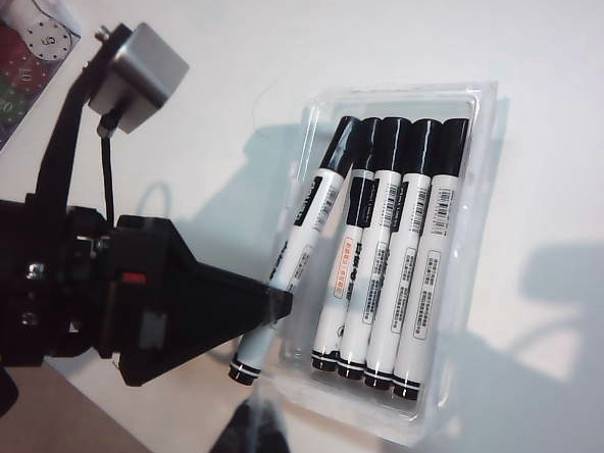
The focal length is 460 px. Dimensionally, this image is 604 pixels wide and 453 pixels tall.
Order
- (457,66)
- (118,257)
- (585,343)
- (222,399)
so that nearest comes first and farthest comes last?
(118,257) < (585,343) < (457,66) < (222,399)

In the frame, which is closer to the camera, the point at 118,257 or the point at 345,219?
the point at 118,257

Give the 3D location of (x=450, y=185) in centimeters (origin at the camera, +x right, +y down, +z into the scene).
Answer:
(7.6, -2.1, 23.8)

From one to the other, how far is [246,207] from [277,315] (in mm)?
111

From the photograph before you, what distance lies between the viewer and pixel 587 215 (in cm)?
22.1

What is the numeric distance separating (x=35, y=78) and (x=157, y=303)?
400 millimetres

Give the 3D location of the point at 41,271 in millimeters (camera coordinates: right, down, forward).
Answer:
(-87, 15, 155)

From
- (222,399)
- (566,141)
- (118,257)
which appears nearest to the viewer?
(118,257)

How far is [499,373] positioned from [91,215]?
0.194 metres

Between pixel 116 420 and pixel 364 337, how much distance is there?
0.664ft

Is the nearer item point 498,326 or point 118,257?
point 118,257

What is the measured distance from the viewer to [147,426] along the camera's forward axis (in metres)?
0.316

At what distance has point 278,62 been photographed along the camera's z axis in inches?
13.12

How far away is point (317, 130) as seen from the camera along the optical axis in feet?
0.999

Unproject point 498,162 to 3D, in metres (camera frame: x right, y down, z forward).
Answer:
(0.103, -0.033, 0.245)

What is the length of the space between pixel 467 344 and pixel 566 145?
0.361 ft

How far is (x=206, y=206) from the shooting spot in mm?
335

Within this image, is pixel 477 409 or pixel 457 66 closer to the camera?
pixel 477 409

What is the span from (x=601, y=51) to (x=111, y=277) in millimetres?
251

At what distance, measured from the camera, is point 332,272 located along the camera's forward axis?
25.9cm

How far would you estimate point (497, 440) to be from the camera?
0.713ft

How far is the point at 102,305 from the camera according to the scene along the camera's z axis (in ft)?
0.530

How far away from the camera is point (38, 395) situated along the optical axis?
0.377 m
